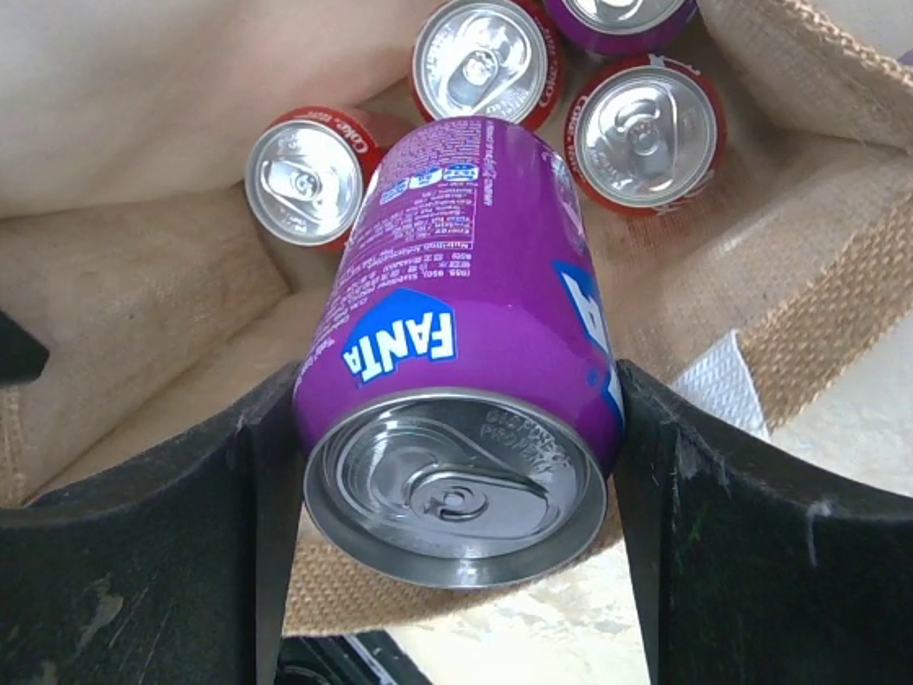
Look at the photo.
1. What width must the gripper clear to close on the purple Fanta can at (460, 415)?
It measures about 2.3 in.
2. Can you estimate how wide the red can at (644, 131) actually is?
Around 2.4 in across.
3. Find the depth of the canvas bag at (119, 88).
9.9 in or so.
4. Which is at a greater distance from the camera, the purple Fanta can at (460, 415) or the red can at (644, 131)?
Probably the red can.
